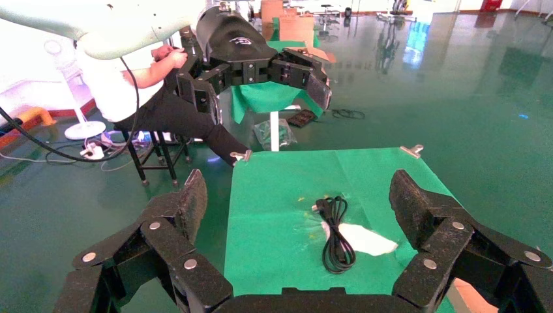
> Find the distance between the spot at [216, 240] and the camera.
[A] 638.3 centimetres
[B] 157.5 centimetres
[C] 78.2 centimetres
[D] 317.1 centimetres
B
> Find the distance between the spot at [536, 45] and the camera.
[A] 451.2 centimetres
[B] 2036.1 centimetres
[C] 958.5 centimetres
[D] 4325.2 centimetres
A
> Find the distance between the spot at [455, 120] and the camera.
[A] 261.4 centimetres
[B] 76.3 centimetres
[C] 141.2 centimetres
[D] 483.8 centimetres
A
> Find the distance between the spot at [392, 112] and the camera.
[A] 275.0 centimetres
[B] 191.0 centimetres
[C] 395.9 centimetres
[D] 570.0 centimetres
A
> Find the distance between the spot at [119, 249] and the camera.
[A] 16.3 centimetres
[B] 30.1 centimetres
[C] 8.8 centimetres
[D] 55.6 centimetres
C
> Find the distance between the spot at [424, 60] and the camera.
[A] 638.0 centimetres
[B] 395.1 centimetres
B
